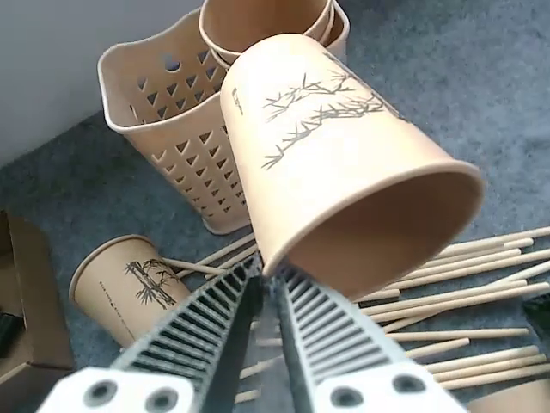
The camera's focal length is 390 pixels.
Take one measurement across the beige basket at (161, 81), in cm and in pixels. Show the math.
Physical span ~ 16.9 cm
Edges: (141, 40), (225, 232)
Span in the image = sqrt((225 - 141)**2 + (232 - 40)**2) = 210 px
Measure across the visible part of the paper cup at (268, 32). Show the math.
Physical span ~ 6.8 cm
Edges: (200, 32), (324, 32)
Span in the image = 324 - 200 = 124 px
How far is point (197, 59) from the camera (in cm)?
27.3
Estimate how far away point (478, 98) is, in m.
0.361
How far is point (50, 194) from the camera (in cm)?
41.7
